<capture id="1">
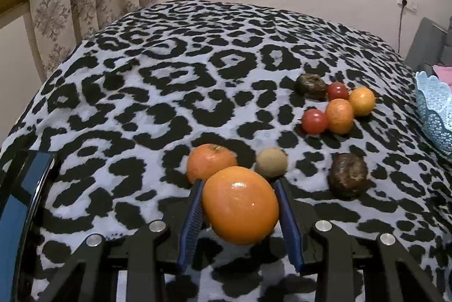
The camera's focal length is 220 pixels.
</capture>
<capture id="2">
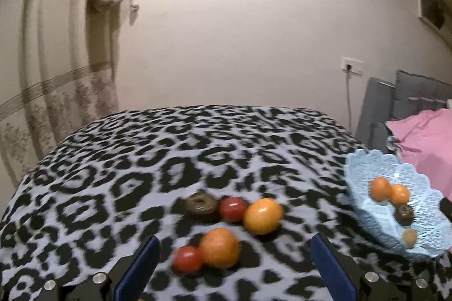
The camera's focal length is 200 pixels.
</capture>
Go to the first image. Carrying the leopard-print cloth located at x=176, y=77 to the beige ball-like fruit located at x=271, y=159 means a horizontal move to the right in the frame.
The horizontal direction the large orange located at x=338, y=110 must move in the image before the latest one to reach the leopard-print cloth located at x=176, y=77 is left.
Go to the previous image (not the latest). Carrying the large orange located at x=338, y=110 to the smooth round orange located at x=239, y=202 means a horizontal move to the left in the frame.
